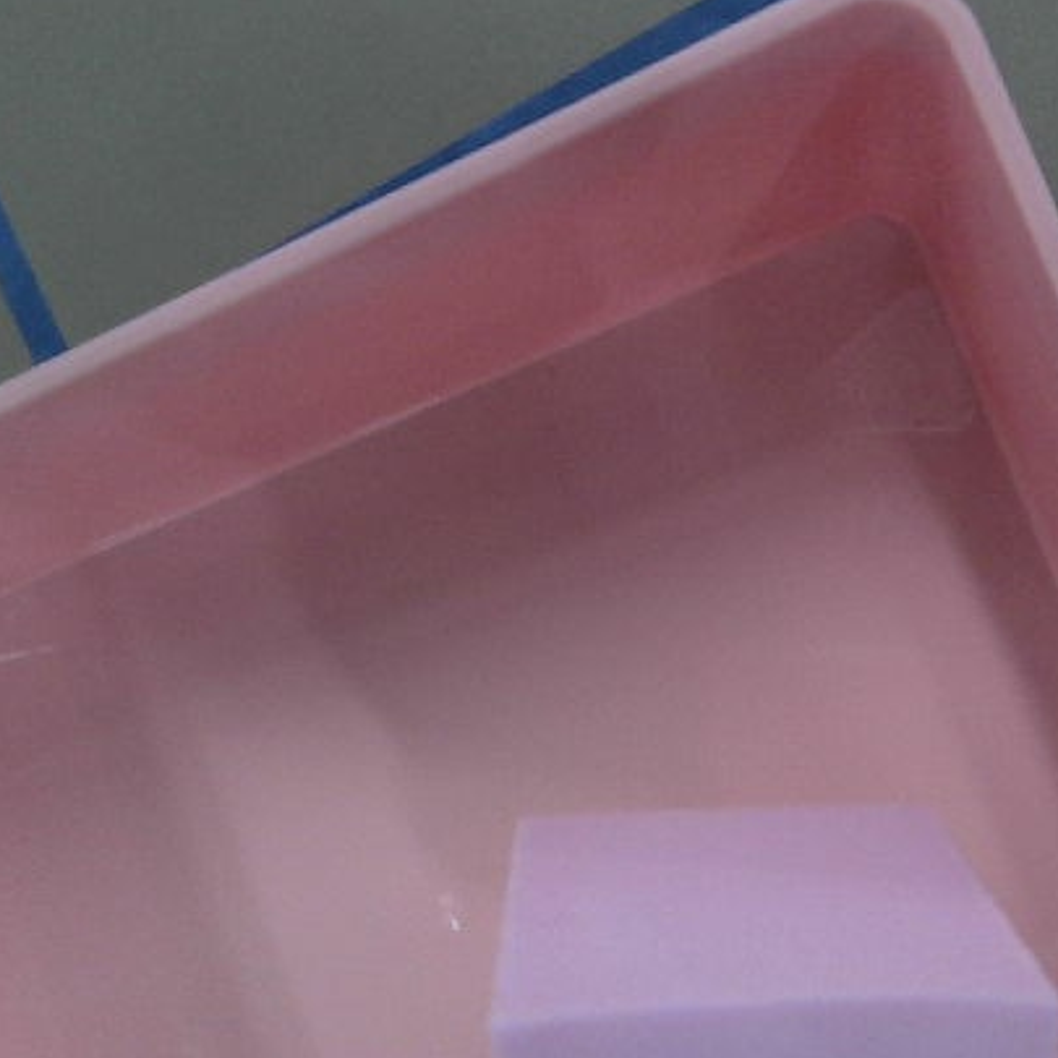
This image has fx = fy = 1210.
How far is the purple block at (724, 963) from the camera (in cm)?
12.7
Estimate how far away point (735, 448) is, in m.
0.262
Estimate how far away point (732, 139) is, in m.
0.189
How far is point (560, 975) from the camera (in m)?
0.126
